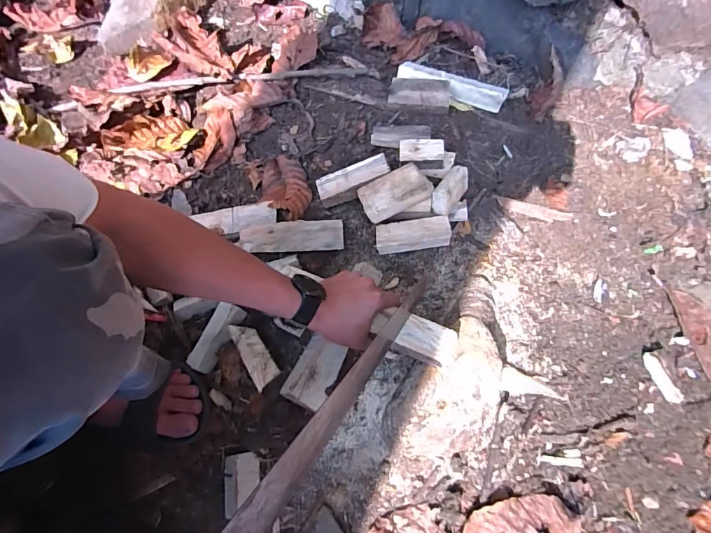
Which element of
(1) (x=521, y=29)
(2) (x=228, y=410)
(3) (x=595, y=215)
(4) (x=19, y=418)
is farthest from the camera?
(1) (x=521, y=29)

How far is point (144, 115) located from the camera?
0.726 meters

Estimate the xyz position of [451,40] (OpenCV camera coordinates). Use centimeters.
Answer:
(17.7, -42.0, 77.8)

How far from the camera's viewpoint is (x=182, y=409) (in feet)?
1.713

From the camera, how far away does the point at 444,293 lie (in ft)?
1.952

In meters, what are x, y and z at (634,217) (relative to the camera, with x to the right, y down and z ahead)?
(0.413, -0.073, 0.634)

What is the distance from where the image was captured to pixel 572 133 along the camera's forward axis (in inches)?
26.57

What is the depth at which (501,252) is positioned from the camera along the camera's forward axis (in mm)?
625

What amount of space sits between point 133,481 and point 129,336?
40.3 centimetres

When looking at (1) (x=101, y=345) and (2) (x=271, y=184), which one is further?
(2) (x=271, y=184)

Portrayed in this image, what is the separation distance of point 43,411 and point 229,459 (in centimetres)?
37.4

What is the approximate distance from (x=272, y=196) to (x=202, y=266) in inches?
11.88

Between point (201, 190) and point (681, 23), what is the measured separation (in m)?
0.733

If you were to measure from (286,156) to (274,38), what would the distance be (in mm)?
294

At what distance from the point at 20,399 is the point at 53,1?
110.0 centimetres

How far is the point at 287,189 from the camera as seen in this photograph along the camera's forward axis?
26.34 inches

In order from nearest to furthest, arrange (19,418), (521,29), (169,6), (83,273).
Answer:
(19,418)
(83,273)
(521,29)
(169,6)

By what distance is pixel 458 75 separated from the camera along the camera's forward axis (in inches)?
29.14

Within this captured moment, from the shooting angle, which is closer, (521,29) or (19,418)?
(19,418)

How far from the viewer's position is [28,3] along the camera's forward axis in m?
0.884

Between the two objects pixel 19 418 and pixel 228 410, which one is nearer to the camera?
pixel 19 418

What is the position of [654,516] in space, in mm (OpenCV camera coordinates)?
(346, 291, 496)

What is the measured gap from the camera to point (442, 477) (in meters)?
0.496
